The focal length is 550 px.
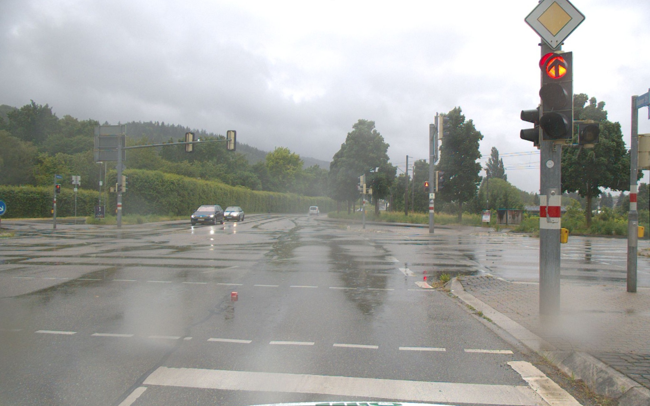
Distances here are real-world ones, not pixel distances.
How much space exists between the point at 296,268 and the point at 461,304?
5338 millimetres

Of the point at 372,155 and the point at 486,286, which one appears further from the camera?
the point at 372,155

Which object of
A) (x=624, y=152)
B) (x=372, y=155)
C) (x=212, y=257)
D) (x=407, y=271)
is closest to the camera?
(x=407, y=271)

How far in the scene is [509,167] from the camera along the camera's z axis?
7829mm

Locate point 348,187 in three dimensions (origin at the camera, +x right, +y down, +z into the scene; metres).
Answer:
(1.85, -1.13, 54.74)

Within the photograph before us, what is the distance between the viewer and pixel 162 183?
50078 millimetres

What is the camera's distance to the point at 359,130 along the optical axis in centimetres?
5299

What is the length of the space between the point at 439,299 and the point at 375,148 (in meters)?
44.6

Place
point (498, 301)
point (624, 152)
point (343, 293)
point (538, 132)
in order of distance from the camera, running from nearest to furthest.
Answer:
point (538, 132), point (498, 301), point (343, 293), point (624, 152)

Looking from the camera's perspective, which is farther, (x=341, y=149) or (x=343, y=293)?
(x=341, y=149)

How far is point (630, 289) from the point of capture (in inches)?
392

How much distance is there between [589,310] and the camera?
7.85 m

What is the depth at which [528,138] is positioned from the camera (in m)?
8.13

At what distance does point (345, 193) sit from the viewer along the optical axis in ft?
209

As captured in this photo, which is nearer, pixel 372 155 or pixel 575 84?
pixel 575 84

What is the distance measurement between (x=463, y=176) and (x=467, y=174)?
298mm

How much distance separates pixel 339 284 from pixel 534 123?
15.0ft

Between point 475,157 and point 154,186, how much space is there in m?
28.2

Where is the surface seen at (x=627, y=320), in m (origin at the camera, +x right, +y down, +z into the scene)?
(3.88, 1.51, 7.15)

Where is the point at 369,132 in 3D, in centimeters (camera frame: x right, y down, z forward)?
(384, -626, 5322)

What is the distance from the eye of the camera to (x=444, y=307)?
26.3ft

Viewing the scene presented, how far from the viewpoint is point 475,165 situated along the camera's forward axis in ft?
148

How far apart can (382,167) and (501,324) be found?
152 ft
